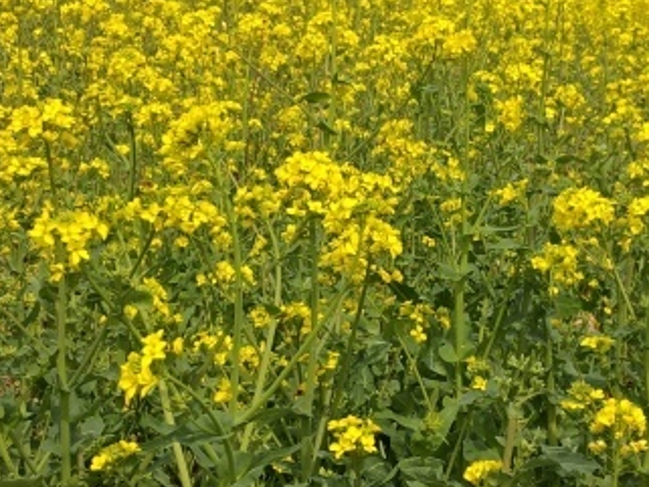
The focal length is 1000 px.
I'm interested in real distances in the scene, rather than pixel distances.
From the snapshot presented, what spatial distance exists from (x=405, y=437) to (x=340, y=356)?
0.44 metres

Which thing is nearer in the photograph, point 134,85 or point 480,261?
point 480,261

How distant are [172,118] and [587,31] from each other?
5.84 meters

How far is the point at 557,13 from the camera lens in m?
7.42

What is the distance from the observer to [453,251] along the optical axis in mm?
3028

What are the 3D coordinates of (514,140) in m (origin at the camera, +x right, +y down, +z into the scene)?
(0.87, -0.47, 4.52)

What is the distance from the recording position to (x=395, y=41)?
4789mm

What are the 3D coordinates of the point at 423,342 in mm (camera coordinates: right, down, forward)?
(303, 298, 3030)

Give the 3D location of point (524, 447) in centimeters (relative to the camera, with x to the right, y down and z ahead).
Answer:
(55, 56, 275)

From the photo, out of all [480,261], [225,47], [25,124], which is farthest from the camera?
[225,47]

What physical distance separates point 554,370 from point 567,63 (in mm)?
4417

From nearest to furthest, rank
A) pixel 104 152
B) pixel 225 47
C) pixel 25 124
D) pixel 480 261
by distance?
pixel 25 124 < pixel 480 261 < pixel 104 152 < pixel 225 47

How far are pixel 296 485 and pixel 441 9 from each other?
14.8 ft

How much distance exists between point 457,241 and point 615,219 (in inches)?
18.9

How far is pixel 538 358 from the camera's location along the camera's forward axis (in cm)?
288

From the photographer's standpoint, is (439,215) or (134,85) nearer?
(439,215)

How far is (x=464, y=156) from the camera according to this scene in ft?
13.4

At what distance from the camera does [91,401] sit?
2.67 metres

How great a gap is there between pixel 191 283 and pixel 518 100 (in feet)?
5.73

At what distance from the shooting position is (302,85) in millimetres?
4715

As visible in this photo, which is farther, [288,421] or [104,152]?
[104,152]

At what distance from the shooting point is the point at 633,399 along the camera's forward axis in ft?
9.61

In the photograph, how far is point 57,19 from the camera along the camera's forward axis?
723 centimetres
